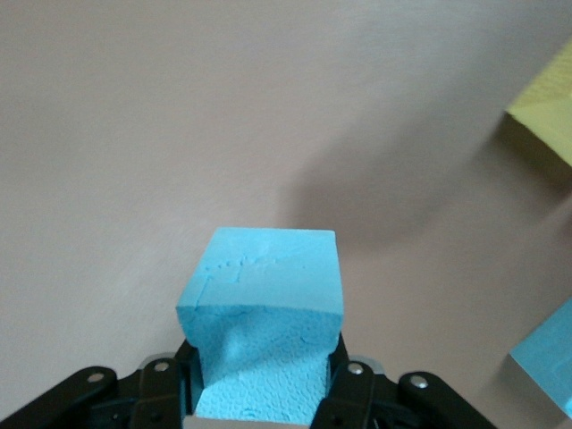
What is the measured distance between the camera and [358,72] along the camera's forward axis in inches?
8.74

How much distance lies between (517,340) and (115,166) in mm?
316

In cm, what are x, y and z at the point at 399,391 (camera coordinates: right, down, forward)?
(3.5, 5.4, 10.8)

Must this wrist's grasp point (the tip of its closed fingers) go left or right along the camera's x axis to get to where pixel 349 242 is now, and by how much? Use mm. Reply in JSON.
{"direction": "right", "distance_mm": 53}

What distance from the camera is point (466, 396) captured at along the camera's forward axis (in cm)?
26.0

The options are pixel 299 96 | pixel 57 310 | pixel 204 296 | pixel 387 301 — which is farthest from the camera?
pixel 57 310

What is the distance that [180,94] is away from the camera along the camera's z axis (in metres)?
0.234

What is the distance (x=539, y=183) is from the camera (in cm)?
22.6

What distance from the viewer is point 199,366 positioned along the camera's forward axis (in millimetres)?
133

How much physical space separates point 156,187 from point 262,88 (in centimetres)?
10.2

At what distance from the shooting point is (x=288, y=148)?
23.5 centimetres

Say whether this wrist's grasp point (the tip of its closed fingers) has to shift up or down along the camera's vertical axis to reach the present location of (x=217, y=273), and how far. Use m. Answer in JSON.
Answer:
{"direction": "up", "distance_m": 0.040}

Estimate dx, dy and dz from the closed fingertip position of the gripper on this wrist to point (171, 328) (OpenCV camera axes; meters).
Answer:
(-0.082, 0.024, 0.106)

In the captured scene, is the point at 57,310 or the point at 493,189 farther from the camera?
the point at 57,310

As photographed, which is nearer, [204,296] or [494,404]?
[204,296]

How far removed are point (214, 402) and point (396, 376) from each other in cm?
17.4

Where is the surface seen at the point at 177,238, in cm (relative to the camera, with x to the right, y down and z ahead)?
(-8.2, 1.5, 25.5)

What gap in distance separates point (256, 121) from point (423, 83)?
0.364 ft

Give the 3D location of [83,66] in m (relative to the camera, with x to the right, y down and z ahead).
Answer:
(-0.141, -0.105, 0.236)

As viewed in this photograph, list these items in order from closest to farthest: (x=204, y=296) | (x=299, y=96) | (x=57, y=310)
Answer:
(x=204, y=296)
(x=299, y=96)
(x=57, y=310)

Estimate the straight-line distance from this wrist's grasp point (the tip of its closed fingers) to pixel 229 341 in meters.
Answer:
0.045

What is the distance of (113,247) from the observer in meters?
0.261

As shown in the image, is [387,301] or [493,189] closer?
[493,189]

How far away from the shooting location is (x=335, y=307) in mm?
119

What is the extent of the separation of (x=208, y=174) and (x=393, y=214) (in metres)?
0.131

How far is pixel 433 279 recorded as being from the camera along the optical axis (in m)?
0.244

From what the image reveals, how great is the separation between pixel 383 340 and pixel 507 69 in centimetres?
20.0
